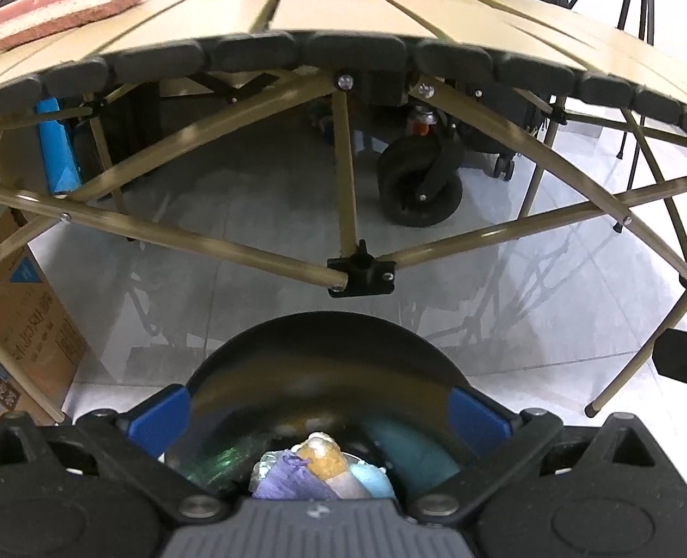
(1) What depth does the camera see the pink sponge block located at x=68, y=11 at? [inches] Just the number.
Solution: 6.2
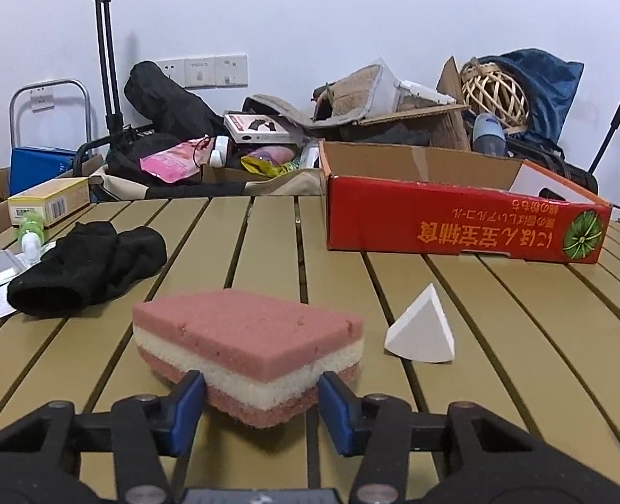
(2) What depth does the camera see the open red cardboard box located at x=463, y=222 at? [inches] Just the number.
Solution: 13.8
